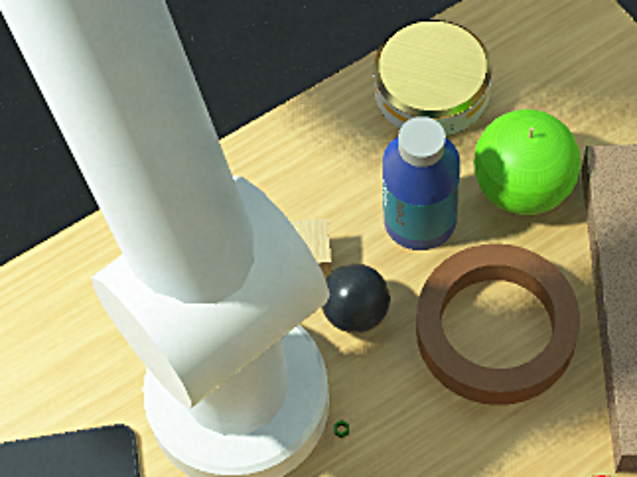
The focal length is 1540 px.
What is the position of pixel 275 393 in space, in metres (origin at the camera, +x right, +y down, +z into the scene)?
(-0.027, 0.096, 0.961)

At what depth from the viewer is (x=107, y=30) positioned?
676 millimetres

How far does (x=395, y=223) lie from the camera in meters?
1.056

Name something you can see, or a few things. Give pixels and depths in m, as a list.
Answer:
- bottle [421,186]: 1.004 m

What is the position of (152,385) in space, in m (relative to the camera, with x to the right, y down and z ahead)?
(-0.108, 0.095, 1.002)

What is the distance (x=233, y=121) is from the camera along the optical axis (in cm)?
220.1

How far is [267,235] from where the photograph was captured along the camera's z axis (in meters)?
0.840

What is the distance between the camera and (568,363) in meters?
1.028

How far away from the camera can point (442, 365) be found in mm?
1010

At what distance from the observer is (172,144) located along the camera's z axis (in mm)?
739

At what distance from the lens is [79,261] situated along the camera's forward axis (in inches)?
42.74
